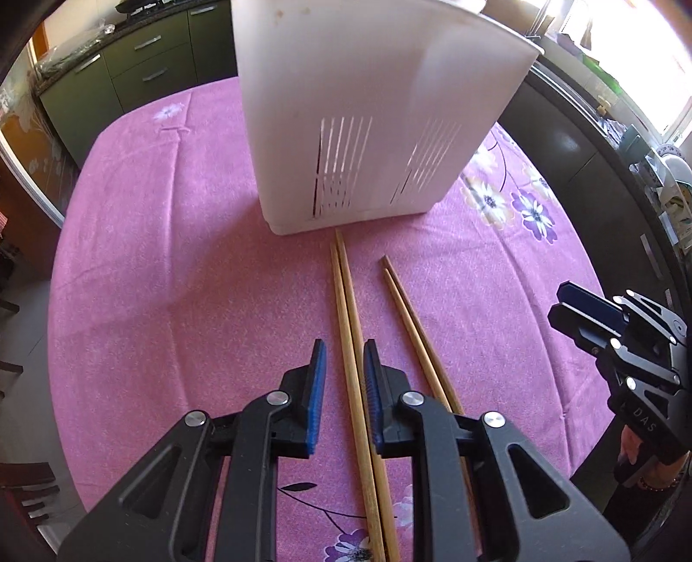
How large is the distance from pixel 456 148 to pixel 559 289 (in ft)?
0.38

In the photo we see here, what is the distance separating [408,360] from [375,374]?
0.07 meters

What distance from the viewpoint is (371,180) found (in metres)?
0.14

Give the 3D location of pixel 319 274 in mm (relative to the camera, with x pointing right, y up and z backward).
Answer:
(-16, 6, -174)

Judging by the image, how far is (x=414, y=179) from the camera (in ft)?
0.51

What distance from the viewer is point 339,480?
0.13m

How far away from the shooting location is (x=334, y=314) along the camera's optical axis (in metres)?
0.17

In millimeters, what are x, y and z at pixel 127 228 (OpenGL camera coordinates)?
(-182, 46, -166)

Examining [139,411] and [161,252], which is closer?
[139,411]

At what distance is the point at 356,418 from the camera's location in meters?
0.14

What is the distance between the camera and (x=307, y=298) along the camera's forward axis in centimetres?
16.7

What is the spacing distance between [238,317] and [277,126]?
113mm

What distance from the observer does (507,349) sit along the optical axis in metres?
0.17

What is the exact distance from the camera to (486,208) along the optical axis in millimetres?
222

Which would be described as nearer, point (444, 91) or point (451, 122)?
point (444, 91)

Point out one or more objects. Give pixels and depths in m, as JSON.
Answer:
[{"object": "white slotted utensil holder", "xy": [368, 117], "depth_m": 0.100}]

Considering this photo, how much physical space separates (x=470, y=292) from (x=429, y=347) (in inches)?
2.28

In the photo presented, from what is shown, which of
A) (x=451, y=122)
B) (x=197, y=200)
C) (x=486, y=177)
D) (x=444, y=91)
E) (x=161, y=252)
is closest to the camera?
(x=444, y=91)
